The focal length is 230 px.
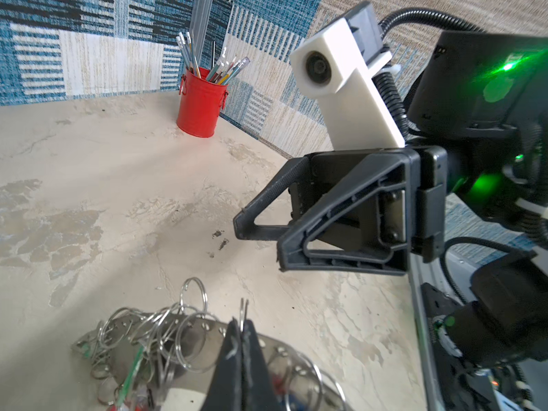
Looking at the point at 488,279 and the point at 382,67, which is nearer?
the point at 382,67

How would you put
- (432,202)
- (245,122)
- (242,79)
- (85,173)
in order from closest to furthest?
(432,202) < (85,173) < (242,79) < (245,122)

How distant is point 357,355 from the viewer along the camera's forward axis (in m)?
0.300

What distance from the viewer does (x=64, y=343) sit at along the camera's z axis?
0.168 m

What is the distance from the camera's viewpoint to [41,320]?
6.65 inches

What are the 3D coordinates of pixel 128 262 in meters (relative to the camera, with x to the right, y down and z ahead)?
(-0.164, 0.060, 0.238)

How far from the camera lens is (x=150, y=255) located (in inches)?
10.07

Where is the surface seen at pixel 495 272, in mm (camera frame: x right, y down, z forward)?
(267, 76, 332)

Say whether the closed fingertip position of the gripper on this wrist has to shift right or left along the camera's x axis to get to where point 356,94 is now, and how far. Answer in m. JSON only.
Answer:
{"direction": "right", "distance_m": 0.065}

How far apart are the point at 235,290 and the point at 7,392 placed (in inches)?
7.79

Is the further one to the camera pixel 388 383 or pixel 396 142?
pixel 388 383

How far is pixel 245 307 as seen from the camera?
0.268 metres

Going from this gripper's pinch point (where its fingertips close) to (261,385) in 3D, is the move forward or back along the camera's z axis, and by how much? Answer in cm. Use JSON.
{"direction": "back", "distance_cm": 3.1}

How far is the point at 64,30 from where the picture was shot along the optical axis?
14.04 inches

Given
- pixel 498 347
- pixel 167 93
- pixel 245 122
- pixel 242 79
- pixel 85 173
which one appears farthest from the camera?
pixel 245 122

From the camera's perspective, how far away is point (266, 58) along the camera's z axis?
0.605 m

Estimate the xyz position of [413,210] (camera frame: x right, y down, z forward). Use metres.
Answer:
(0.080, 0.003, 0.149)

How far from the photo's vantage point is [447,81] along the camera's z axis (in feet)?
0.588

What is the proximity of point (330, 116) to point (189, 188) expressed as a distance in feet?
0.895

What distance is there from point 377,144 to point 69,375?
27.6 cm

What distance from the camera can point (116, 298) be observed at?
0.209 m

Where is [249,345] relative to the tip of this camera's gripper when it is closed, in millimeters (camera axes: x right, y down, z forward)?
(7, -4, -17)

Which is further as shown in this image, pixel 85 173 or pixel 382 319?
pixel 382 319

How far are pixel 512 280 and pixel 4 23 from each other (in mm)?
767

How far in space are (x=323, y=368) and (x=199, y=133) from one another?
0.455 metres

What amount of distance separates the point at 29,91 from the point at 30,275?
37.6 centimetres

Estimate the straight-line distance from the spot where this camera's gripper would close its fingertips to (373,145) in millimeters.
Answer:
138
